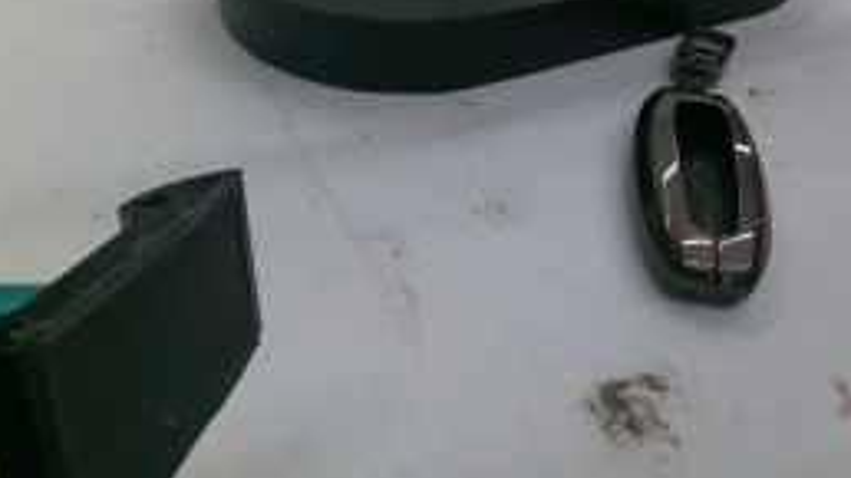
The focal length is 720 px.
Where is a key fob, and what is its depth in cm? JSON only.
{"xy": [700, 189], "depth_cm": 21.7}
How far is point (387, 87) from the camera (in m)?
0.259
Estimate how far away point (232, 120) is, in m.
0.241
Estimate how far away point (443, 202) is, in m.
0.221
